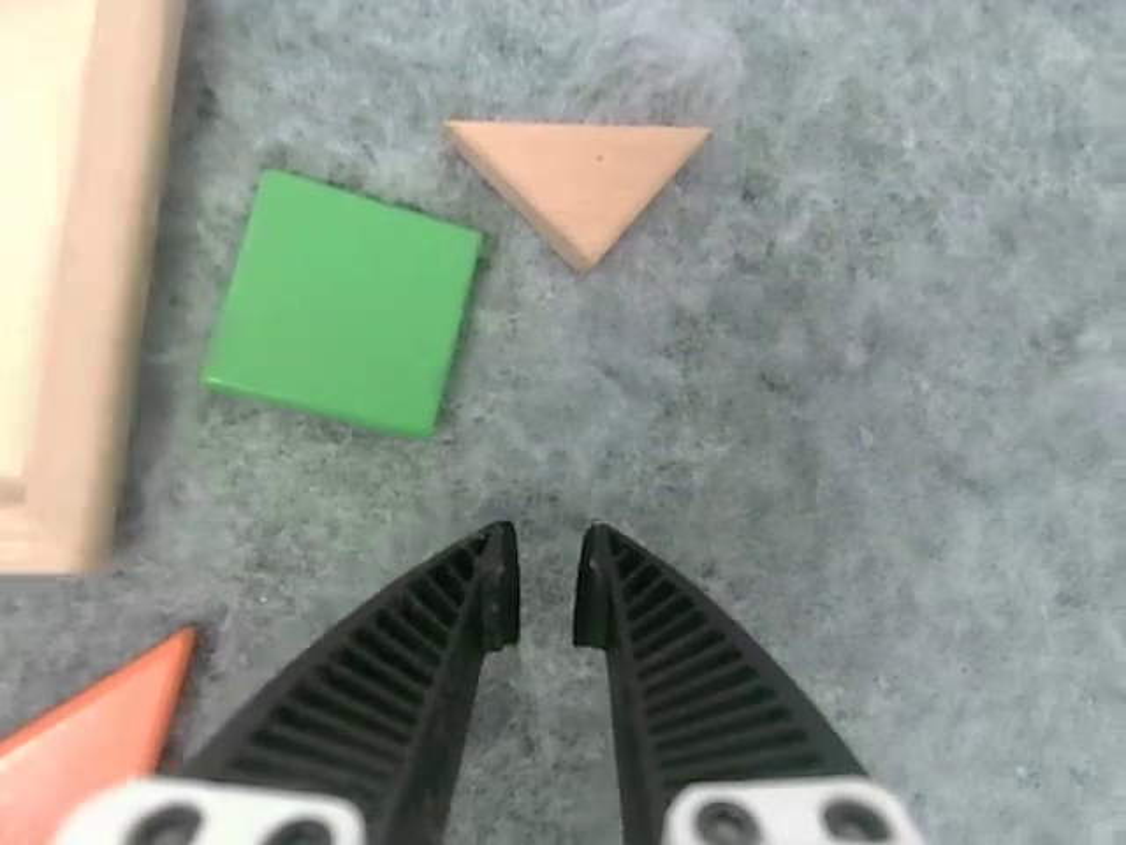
- If I drew a straight line from the tan triangle located at (581,180) to the green square located at (349,286), how long would it be? Use millimetres. Number only.
= 42
- How wide is the green square from the gripper's point of view? Use millimetres. Number only.
= 33
- what depth is the tan triangle located at (581,180) at
Use millimetres. Number only.
= 132
- Give the depth of the green square relative to the camera. Use millimetres. Number only.
= 121
- How much distance separates the camera from the red triangle located at (99,740)? Use millimetres. Number only.
= 109
